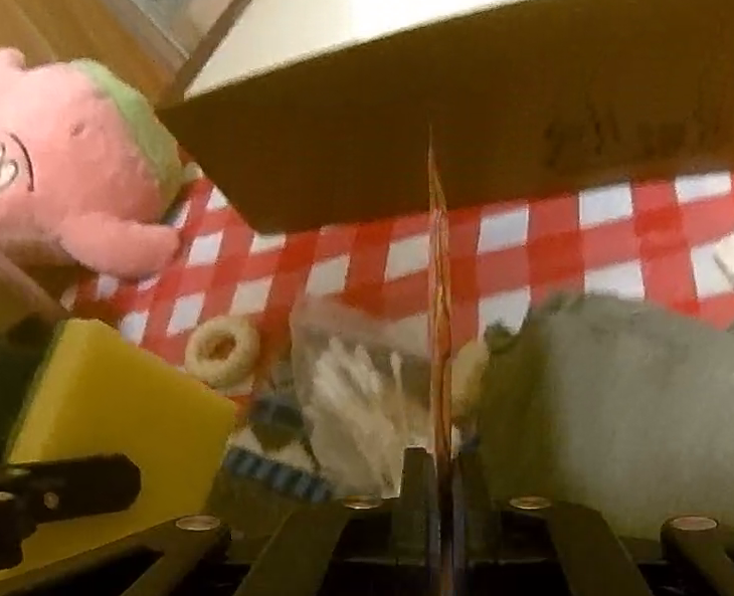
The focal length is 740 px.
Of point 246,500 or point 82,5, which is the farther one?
point 82,5

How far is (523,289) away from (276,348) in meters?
0.15

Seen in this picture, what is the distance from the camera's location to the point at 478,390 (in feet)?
0.98

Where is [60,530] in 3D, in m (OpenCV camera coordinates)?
(-0.096, 0.072, 0.213)

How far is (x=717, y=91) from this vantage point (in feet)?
0.97

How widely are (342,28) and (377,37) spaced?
0.909ft

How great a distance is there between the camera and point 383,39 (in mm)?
328

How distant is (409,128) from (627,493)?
21.5 cm

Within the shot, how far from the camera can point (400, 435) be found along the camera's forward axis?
0.29 meters

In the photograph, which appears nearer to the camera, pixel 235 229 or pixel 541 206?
pixel 541 206

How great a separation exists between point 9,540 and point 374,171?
28.9 centimetres

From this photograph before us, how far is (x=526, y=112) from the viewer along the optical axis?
0.34 meters

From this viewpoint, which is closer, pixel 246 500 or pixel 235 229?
pixel 246 500

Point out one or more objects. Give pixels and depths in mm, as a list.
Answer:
- grey fuzzy cloth [694, 428]: 231 mm

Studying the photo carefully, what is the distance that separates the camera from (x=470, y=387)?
1.002 ft

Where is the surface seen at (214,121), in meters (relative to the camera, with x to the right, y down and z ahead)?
(-0.087, -0.099, 0.411)

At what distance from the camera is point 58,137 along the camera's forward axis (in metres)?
0.49

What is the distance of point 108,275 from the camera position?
0.52 meters
